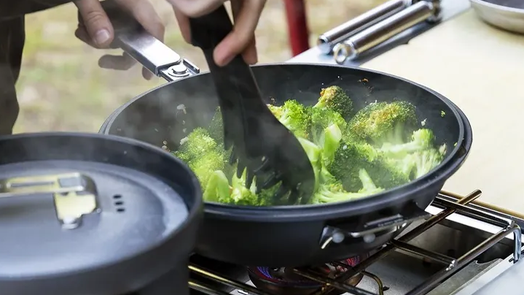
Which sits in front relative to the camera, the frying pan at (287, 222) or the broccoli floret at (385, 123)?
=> frying pan
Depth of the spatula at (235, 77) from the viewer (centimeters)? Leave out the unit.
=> 104.7
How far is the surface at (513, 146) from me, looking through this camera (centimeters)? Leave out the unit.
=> 130.4
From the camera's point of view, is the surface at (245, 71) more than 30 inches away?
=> yes
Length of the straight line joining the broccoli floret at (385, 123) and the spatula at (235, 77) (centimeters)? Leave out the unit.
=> 15.1
